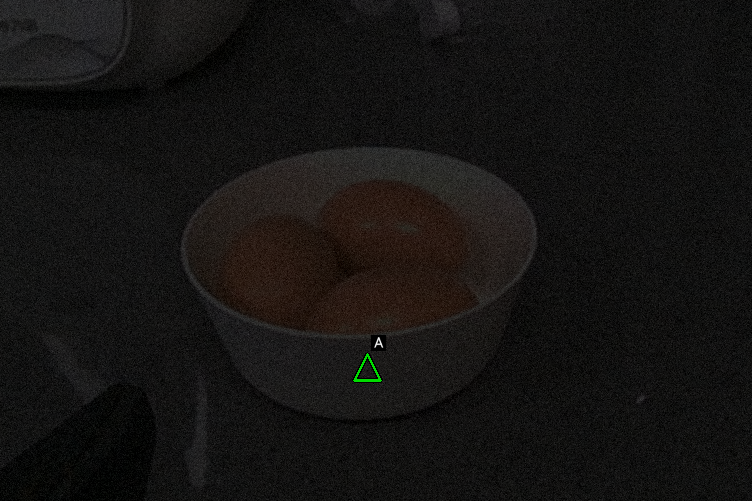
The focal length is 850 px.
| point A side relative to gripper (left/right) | left |
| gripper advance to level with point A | 117mm |
